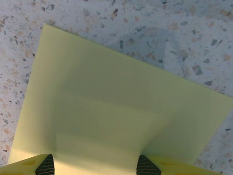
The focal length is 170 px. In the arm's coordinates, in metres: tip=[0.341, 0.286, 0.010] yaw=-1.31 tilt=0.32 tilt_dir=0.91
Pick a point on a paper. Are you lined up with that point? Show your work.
Paper: pixel (120, 106)
Where the gripper would land: (98, 159)
Offset right in the picture ≈ 0.011 m
Offset up in the picture ≈ 0.031 m
Picture right, in the arm's axes = (cos(yaw), sin(yaw)) = (cos(-1.31), sin(-1.31)) = (0.258, -0.966)
Picture up, in the arm's axes = (-sin(yaw), cos(yaw)) = (0.966, 0.258)
Move = offset right × picture right + offset up × picture up = 0.011 × (0.258, -0.966) + 0.031 × (0.966, 0.258) = (0.033, -0.003) m
New position = tip + move = (0.341, 0.286) + (0.033, -0.003) = (0.374, 0.283) m
Distance to move = √(0.033² + (-0.003)²) = 0.033 m
Lined up (within 0.02 m)? 0.033 ≥ 0.02, so no
